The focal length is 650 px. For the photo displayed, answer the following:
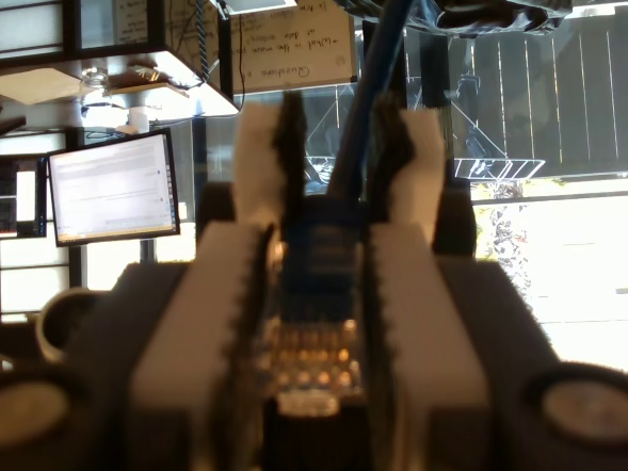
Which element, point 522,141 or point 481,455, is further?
point 522,141

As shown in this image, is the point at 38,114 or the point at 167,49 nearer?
the point at 167,49

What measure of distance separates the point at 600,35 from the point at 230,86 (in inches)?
65.26

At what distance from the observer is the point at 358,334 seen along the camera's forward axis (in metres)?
0.093

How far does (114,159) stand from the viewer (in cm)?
196.5

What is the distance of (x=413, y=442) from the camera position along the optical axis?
6.7 cm

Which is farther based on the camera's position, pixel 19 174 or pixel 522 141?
pixel 522 141

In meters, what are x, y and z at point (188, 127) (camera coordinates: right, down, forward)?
(-0.475, -0.409, 2.465)

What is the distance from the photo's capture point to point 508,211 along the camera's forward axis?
2.918 metres

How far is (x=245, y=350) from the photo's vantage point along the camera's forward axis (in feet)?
0.256

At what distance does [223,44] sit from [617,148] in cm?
177.3

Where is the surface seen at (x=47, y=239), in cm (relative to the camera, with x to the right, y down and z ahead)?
(-93.7, 1.3, 231.1)

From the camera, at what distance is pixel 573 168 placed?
2820mm

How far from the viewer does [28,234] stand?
2.147m

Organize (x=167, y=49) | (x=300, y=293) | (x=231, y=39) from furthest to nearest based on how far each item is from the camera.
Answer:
(x=231, y=39), (x=167, y=49), (x=300, y=293)

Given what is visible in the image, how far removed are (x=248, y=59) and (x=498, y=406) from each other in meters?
2.254

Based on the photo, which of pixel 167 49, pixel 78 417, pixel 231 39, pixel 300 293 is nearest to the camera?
pixel 78 417

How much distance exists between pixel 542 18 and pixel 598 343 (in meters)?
1.680

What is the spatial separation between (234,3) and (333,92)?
713mm

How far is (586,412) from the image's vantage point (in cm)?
6.2

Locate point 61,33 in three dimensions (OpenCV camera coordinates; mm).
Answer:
(-860, -688, 2245)

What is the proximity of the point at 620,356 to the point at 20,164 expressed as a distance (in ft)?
8.396

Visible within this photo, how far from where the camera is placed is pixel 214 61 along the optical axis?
202.1 centimetres
